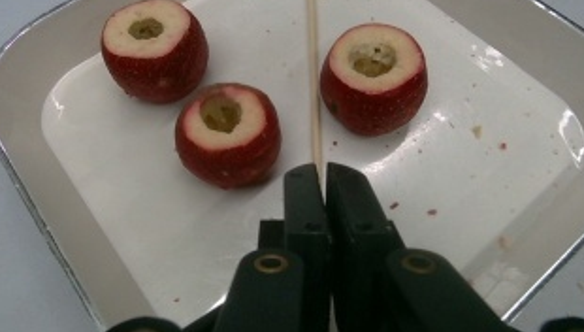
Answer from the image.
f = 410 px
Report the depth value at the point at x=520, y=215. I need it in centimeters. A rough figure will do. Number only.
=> 11
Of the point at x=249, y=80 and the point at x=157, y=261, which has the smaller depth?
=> point at x=157, y=261
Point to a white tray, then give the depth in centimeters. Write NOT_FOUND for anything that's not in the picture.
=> x=21, y=166, 11 centimeters
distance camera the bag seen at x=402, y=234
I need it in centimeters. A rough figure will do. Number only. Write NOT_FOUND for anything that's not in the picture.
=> NOT_FOUND
